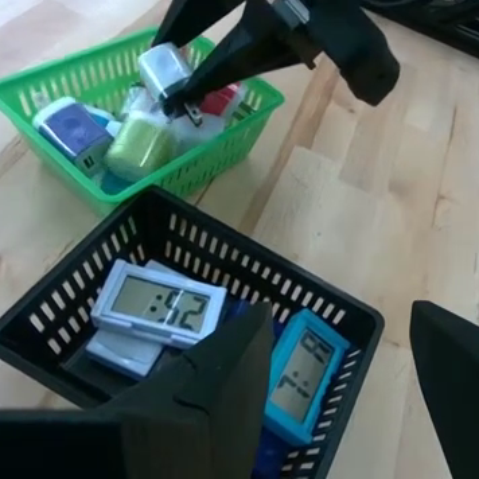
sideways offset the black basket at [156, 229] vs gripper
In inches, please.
left 3.9 in
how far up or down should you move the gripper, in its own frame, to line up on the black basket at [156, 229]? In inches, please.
down 1.0 in
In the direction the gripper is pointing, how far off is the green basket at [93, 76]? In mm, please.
222 mm
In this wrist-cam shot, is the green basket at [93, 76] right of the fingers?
no
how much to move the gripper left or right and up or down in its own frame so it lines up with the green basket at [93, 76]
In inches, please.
left 6.2 in / up 2.4 in
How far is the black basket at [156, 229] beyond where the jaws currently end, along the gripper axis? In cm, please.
14.8 cm
